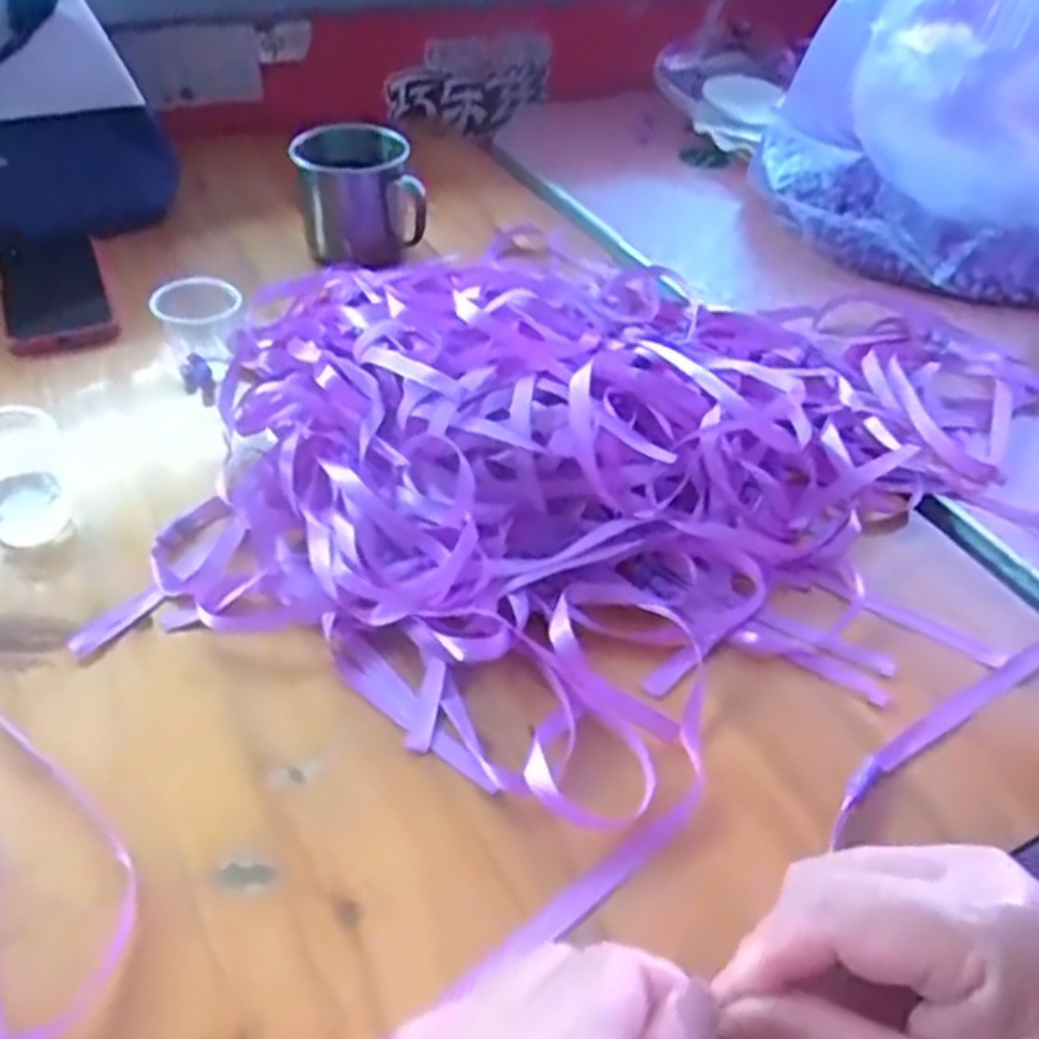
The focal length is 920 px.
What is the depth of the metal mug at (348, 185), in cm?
67.8
